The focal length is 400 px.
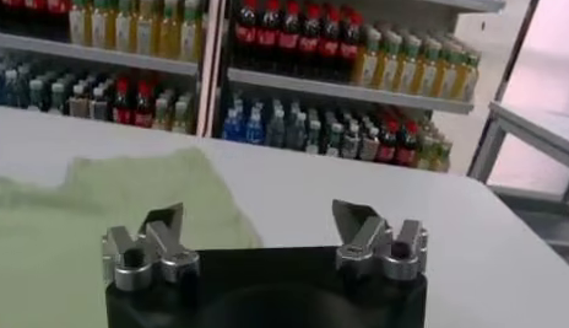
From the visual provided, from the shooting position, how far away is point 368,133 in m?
1.457

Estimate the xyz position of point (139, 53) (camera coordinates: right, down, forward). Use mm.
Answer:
(-483, -366, 1298)

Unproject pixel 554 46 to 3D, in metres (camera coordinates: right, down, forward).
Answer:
(1.287, -0.562, 1.932)

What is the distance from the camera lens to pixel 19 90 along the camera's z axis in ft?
4.254

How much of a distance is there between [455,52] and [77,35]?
4.118 ft

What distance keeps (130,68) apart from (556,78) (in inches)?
78.26

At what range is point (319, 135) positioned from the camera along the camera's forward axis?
1462 mm

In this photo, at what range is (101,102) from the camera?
1334 millimetres

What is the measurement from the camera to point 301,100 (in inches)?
62.78

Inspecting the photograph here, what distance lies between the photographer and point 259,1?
4.794ft

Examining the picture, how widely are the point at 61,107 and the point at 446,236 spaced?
132.3 cm

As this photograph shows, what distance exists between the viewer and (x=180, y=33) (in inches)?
51.10

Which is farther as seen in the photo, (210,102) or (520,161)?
(520,161)

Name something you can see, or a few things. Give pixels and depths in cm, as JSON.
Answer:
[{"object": "shirt", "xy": [6, 240], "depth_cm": 33.4}]

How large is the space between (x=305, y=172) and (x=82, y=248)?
0.985 feet

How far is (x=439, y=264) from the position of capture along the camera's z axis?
42.0 centimetres

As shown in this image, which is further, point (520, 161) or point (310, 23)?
point (520, 161)

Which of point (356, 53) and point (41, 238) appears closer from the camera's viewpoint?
point (41, 238)
